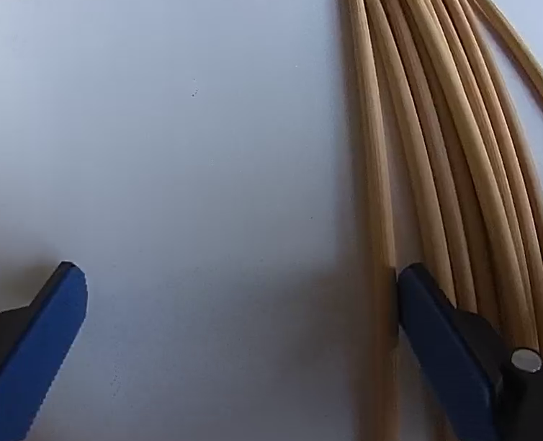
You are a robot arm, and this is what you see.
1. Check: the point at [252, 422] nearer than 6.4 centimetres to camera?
No
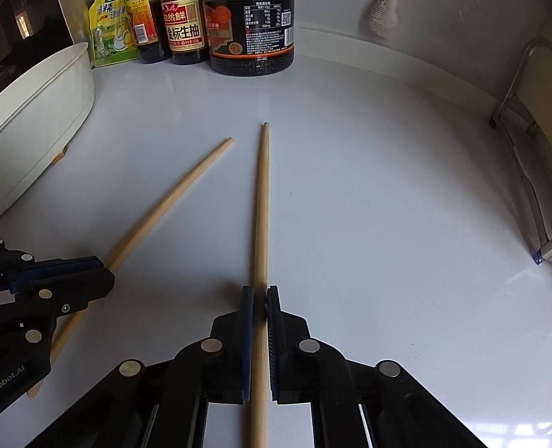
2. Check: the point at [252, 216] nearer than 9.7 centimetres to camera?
No
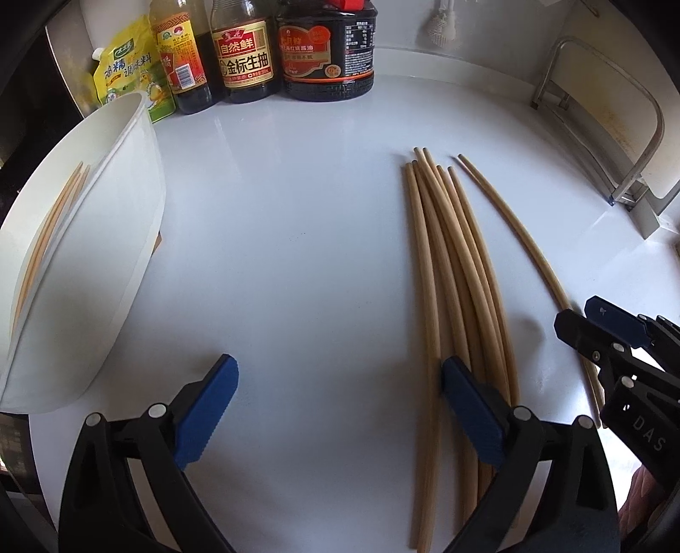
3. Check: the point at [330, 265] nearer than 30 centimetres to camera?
Yes
